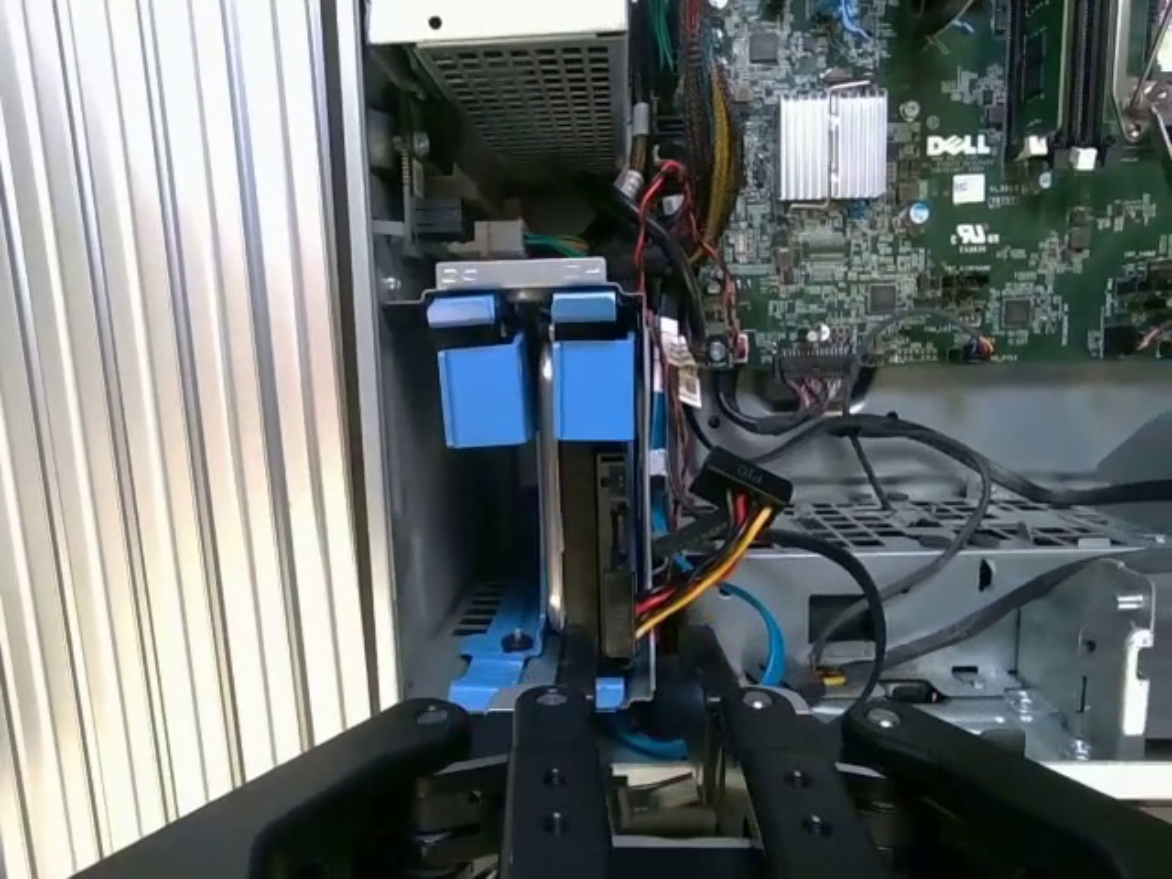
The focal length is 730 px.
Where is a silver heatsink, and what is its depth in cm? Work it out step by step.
Position in the image: (832, 132)
Opposite edges: (779, 144), (887, 144)
Size in the image = 887 - 779 = 108 px
Actual size ~ 4.5 cm
Distance from the camera = focal length * actual size / size in the image = 730 * 4.5 / 108 = 30.4 cm
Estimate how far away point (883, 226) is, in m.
0.311
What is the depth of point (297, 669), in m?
0.379
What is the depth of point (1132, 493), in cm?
26.1
